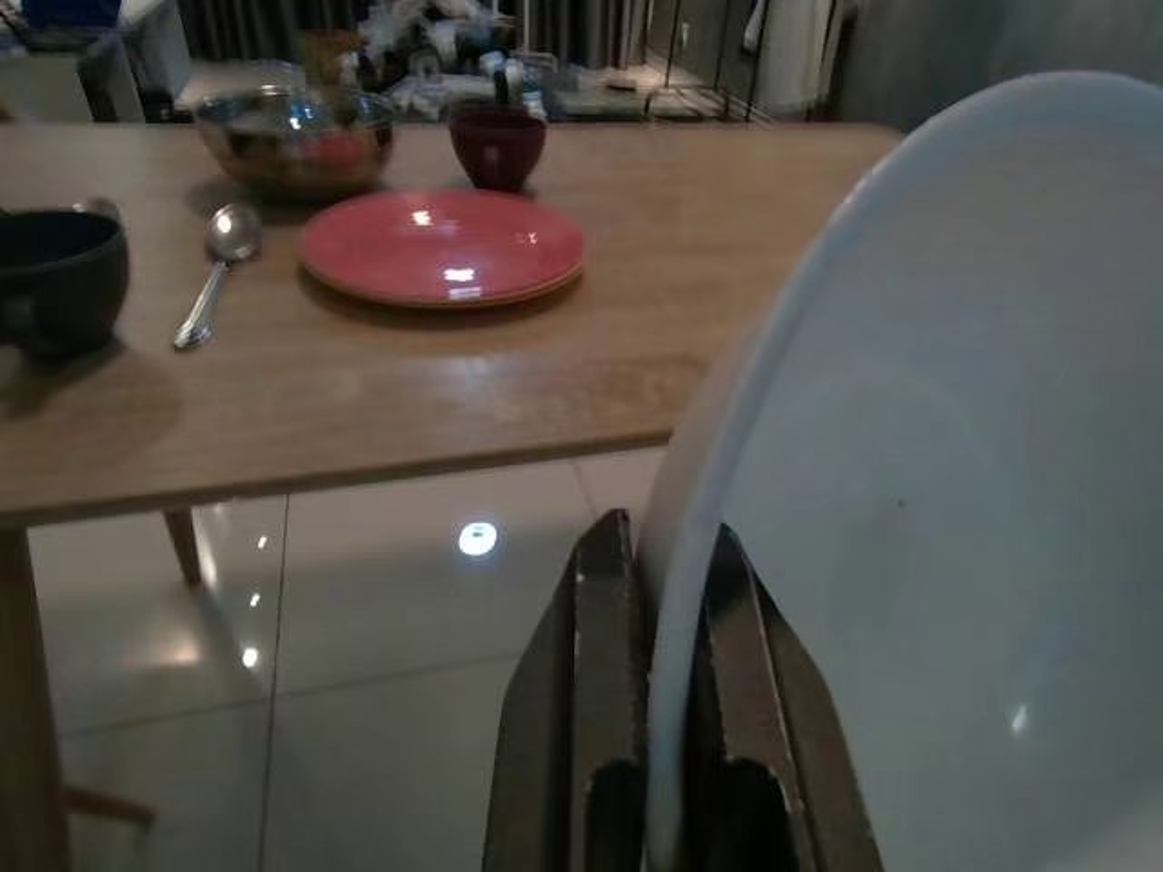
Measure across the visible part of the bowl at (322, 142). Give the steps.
Actual size ≈ 14.4 cm
Endpoints: (206, 142), (391, 142)
Size in the image = 391 − 206 = 185 px
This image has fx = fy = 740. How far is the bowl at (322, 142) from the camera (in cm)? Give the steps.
Distance = focal length × actual size / size in the image = 740 × 14.4 / 185 = 57.6 cm
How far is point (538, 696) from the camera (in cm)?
6.9
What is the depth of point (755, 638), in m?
0.07
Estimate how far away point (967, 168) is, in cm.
9.5
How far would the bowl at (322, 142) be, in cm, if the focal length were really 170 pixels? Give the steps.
Distance = focal length × actual size / size in the image = 170 × 14.4 / 185 = 13.2 cm
